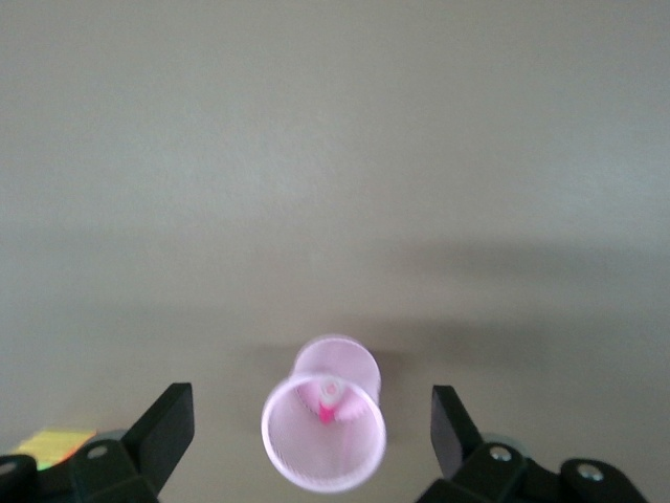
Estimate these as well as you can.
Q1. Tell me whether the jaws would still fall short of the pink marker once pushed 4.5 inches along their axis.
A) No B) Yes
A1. B)

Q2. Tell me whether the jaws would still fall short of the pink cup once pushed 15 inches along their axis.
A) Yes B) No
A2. B)

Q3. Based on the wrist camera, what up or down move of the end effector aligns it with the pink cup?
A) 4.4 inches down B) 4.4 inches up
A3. A)

